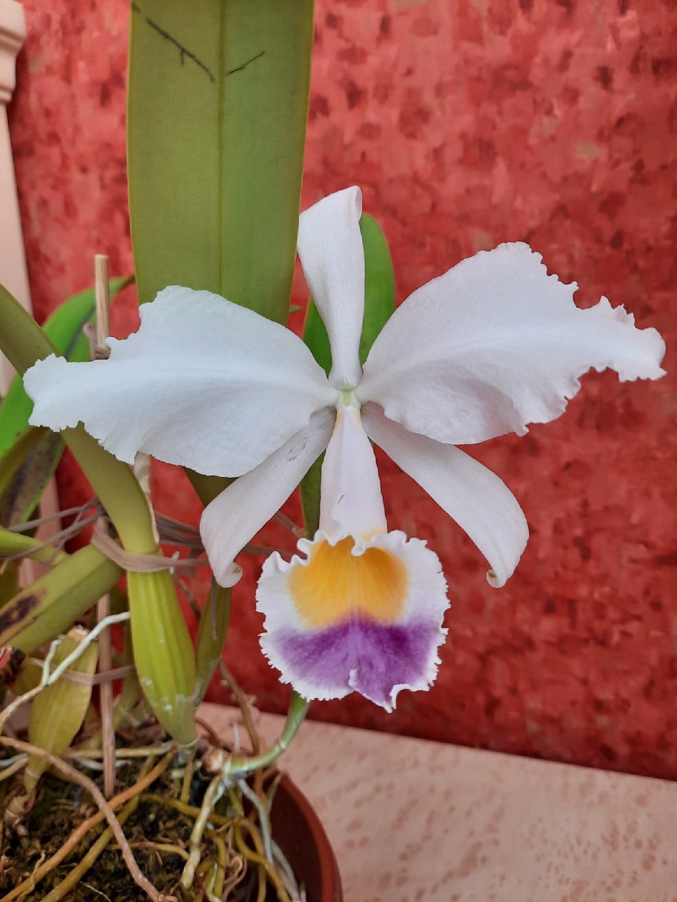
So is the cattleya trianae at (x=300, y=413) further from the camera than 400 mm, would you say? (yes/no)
No

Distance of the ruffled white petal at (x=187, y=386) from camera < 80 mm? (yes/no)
No

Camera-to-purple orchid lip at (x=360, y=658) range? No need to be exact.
About 195 mm

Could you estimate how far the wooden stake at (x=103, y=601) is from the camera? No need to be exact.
About 252 mm

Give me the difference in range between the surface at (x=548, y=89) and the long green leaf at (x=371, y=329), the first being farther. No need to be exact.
About 81 mm

